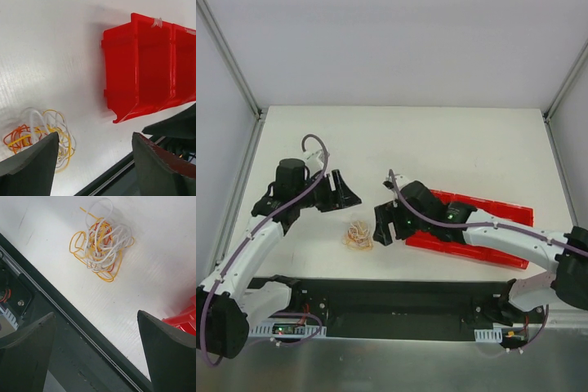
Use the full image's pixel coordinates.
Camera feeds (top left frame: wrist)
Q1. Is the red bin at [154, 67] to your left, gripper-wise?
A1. no

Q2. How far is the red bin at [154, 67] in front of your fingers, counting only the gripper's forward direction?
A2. Roughly 0.248m.

